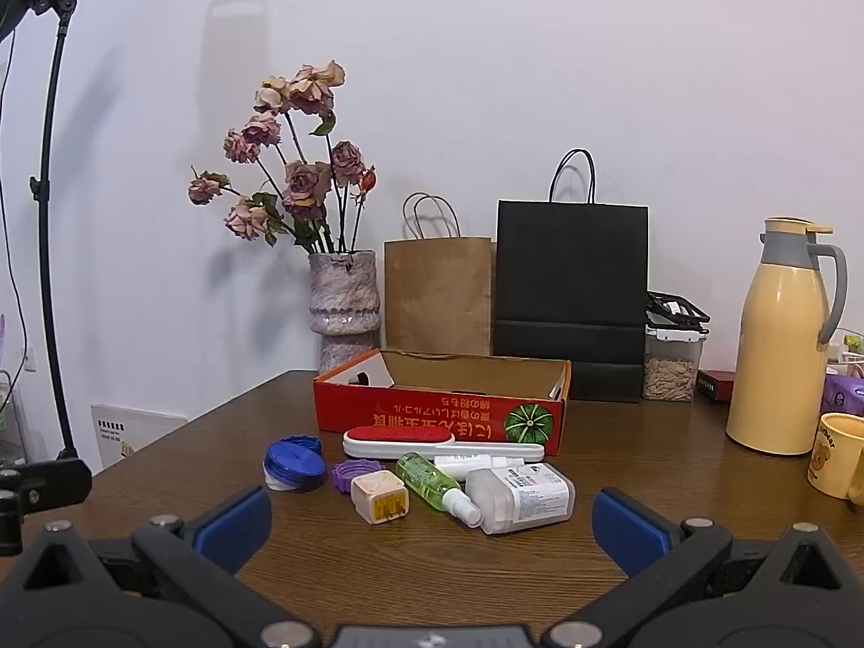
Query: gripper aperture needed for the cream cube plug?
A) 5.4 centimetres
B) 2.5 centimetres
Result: A) 5.4 centimetres
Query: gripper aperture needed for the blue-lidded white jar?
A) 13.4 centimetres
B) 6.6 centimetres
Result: B) 6.6 centimetres
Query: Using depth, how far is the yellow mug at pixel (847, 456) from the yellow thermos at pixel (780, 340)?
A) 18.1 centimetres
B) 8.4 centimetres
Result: A) 18.1 centimetres
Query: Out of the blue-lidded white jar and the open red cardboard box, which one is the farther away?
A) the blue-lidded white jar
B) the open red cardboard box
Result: B) the open red cardboard box
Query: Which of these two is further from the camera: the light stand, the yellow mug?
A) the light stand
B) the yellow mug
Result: A) the light stand
